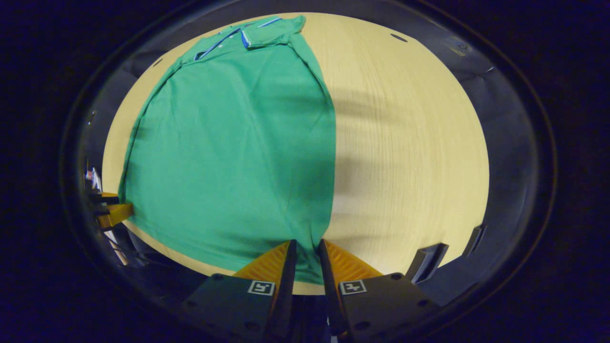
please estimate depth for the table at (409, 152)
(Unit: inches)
about 5.3 in
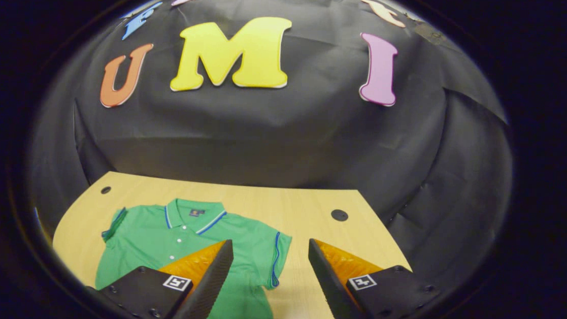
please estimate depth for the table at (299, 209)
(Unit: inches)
about 17.9 in
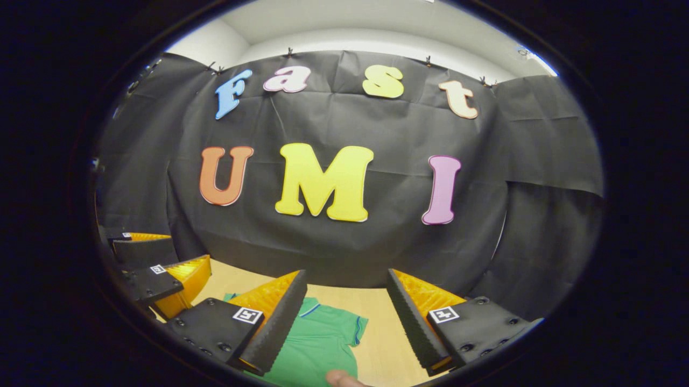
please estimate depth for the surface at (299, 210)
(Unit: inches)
about 24.8 in
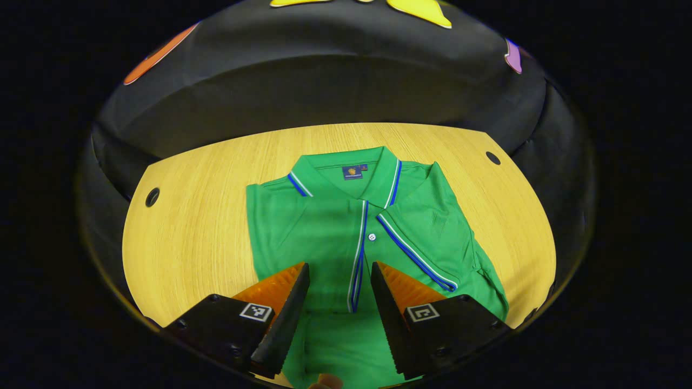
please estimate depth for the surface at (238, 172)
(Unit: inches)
about 9.6 in
